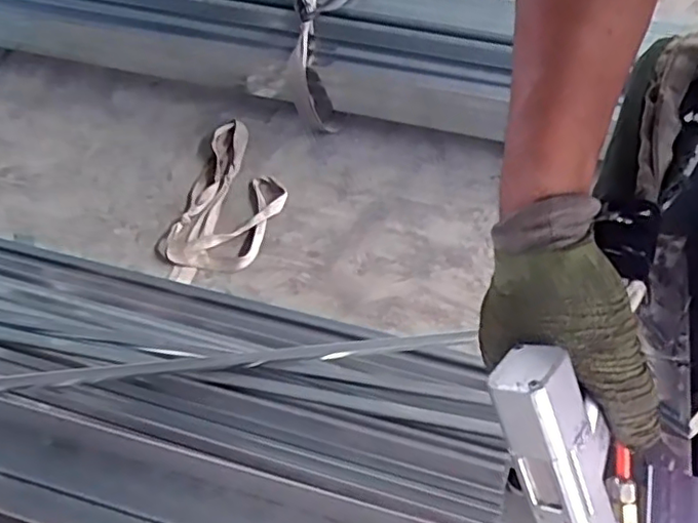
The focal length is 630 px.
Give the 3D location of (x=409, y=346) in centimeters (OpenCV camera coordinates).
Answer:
(11.4, 16.0, 118.9)

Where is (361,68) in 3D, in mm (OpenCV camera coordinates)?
(31, -470, 1500)

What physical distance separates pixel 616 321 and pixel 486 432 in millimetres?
834

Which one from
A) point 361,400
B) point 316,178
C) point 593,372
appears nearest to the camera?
point 593,372

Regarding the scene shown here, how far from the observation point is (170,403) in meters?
1.201

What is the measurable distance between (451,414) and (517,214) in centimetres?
84.4

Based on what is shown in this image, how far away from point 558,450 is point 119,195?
1577mm

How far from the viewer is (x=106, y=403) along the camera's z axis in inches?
46.93

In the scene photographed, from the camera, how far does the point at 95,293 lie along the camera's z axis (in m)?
1.406

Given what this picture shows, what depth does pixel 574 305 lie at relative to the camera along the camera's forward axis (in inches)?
12.87

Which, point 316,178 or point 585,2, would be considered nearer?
point 585,2

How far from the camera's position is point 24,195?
5.744ft

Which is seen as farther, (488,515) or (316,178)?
(316,178)

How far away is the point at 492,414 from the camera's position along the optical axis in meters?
1.120

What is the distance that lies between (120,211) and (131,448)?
127.5 cm

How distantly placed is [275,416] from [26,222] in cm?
98.0

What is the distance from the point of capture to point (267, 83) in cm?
169.6

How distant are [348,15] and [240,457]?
1.010m

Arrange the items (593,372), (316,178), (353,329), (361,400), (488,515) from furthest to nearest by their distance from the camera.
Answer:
1. (316,178)
2. (353,329)
3. (361,400)
4. (488,515)
5. (593,372)

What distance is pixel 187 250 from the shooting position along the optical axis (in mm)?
1562

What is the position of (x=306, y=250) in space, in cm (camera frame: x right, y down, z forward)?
(-10.5, -2.7, 155.8)

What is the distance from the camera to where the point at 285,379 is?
118.2 cm

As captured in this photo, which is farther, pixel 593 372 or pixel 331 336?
pixel 331 336
